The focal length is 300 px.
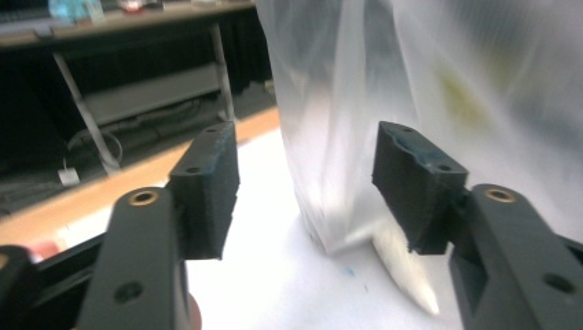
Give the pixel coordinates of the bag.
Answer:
(425, 88)

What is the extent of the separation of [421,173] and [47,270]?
97 millimetres

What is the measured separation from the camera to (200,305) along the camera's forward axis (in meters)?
0.27

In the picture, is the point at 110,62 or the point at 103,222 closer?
the point at 103,222

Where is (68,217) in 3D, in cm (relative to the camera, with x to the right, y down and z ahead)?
(-29.4, 6.9, 38.8)

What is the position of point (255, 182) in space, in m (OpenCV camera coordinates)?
(-0.050, 0.023, 0.403)

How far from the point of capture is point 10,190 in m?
1.40

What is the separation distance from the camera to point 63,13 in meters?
1.01

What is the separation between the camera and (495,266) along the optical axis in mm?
60

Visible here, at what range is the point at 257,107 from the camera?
1.96 m

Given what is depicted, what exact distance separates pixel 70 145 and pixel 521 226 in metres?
1.84

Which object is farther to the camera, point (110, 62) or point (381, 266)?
point (110, 62)

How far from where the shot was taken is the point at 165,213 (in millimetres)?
69

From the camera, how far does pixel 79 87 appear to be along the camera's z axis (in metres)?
1.38

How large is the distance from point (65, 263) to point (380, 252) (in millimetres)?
280

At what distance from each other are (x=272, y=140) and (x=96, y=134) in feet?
4.43

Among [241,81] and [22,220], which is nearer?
[22,220]

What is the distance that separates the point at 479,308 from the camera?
2.52 inches
